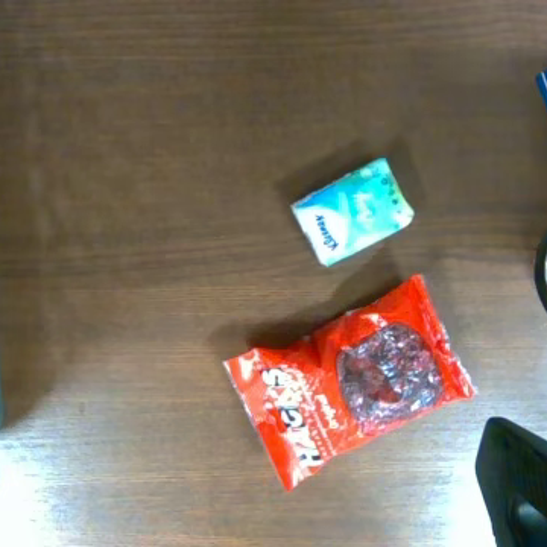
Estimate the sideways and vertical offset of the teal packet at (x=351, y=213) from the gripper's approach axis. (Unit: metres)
right 0.081, down 0.046
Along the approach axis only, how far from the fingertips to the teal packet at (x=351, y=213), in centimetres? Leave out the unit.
27.0
